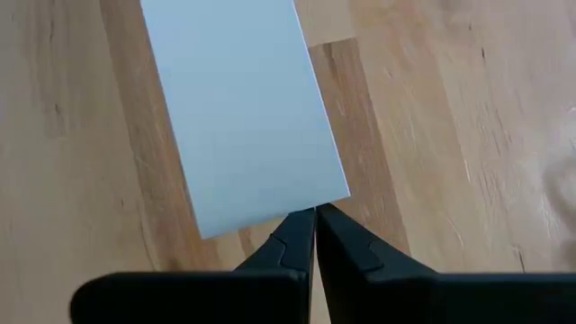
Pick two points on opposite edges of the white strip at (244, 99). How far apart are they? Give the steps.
Physical span ≈ 4.6 cm
Edges: (171, 119), (315, 81)
Span in the image = √((315 - 171)² + (119 - 81)²) = 149 px
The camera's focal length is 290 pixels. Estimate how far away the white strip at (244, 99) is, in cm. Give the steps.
Depth = focal length · physical span / span in the image = 290 · 4.6 / 149 = 9.0 cm
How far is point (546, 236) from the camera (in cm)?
16.8
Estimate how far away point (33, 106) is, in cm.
15.0
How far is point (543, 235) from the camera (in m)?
0.168
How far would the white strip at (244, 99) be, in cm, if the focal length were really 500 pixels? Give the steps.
Depth = focal length · physical span / span in the image = 500 · 4.6 / 149 = 15.4 cm
